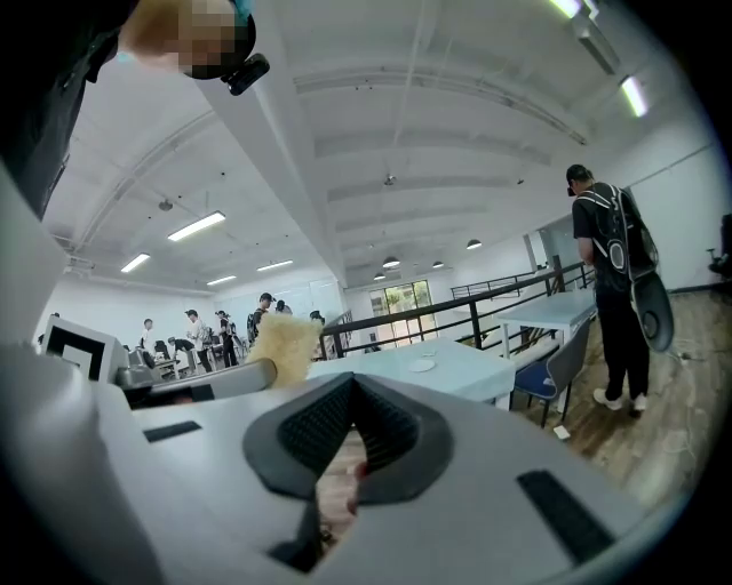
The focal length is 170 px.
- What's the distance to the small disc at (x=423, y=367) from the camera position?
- 0.88 m.
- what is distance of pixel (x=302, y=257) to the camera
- 5.33 m.
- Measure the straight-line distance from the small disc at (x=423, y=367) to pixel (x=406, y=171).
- 3.58 m.
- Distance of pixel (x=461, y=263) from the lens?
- 5.92 m.
